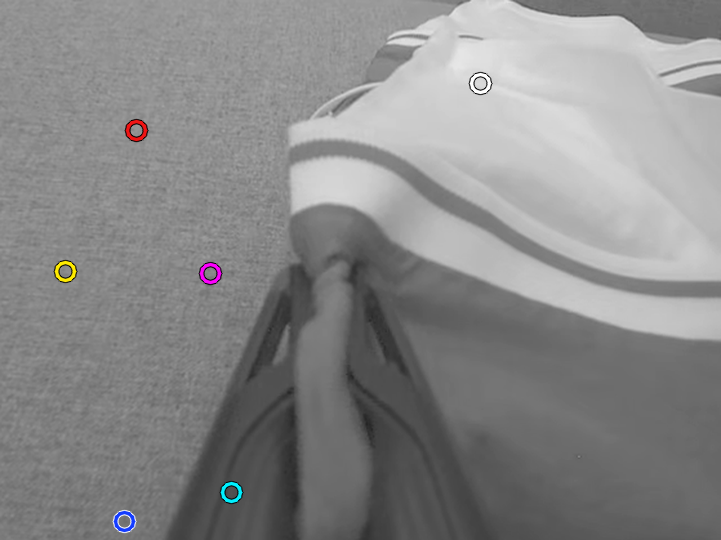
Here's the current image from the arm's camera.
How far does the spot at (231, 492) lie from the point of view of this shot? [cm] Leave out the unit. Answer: 6
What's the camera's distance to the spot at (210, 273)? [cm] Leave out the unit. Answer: 17
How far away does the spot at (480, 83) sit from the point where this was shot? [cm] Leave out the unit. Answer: 19
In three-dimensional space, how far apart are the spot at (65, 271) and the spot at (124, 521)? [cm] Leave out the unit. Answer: 7
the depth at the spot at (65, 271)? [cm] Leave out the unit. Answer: 17
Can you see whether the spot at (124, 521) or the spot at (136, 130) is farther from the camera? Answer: spot at (136, 130)
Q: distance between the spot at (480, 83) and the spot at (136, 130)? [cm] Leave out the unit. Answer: 12
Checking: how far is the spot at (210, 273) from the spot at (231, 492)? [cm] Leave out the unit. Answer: 12
